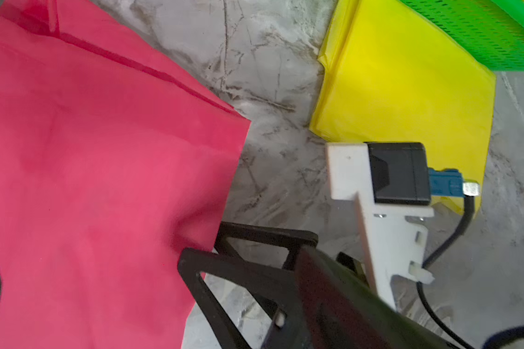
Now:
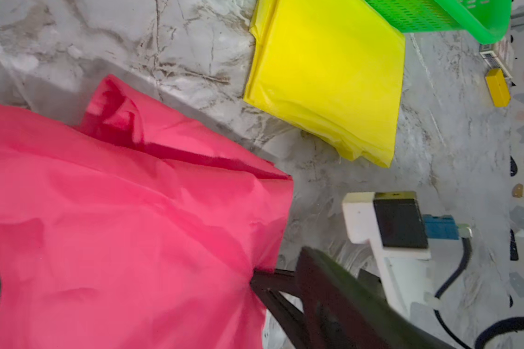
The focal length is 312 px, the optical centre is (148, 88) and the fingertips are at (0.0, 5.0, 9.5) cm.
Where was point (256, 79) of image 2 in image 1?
[323, 108]
